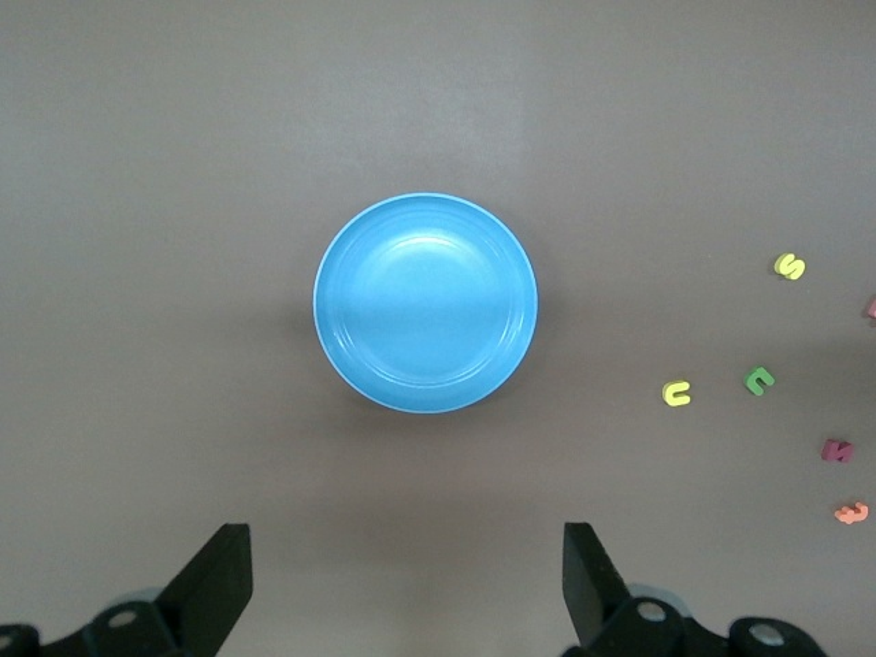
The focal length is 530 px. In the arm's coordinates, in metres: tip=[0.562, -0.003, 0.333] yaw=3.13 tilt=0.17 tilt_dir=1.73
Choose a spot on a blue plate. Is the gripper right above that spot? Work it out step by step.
Blue plate: pixel (427, 297)
Where the gripper would land: (419, 310)
Gap right in the image ≈ 0.008 m
Gap up in the image ≈ 0.012 m
Image right, in the arm's axes = (cos(yaw), sin(yaw)) = (cos(3.13), sin(3.13)) = (-1.000, 0.012)
Image up, in the arm's axes = (-sin(yaw), cos(yaw)) = (-0.012, -1.000)
Move = gap right × image right + gap up × image up = 0.008 × (-1.000, 0.012) + 0.012 × (-0.012, -1.000) = (-0.008, -0.012) m
Goal = tip + move = (0.562, -0.003) + (-0.008, -0.012) = (0.554, -0.015) m
Length of the move = √((-0.008)² + (-0.012)²) = 0.014 m
Lined up (within 0.02 m)? 0.014 < 0.02, so yes
